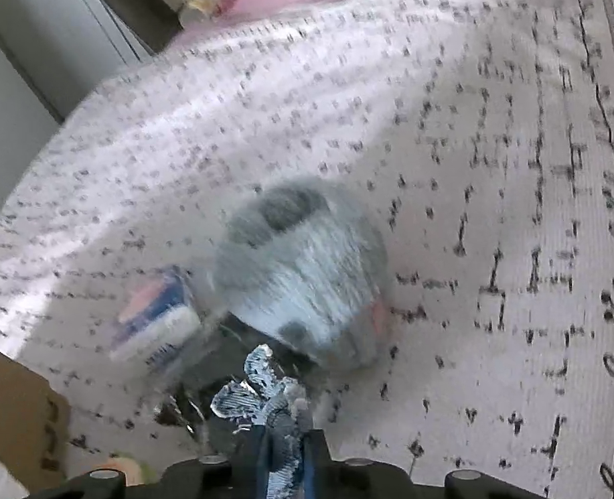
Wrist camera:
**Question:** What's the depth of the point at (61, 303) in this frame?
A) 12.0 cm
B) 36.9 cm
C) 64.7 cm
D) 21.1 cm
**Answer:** B) 36.9 cm

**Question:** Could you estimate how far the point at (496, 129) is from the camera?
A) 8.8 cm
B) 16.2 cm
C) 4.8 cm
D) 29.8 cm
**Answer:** D) 29.8 cm

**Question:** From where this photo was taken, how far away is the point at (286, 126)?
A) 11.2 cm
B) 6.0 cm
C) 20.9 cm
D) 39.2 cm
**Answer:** D) 39.2 cm

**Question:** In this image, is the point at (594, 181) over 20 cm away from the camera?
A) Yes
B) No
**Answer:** A) Yes

